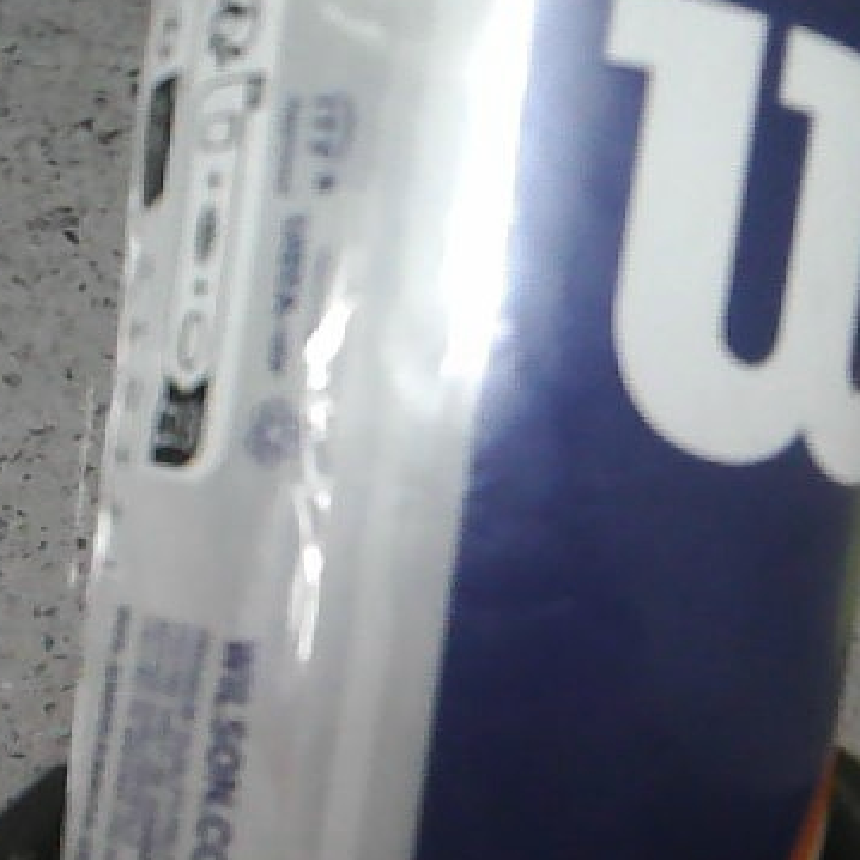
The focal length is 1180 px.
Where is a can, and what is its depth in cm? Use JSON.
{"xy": [516, 262], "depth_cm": 7.0}
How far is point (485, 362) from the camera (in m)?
0.070
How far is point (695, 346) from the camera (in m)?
0.074
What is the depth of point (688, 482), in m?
0.074
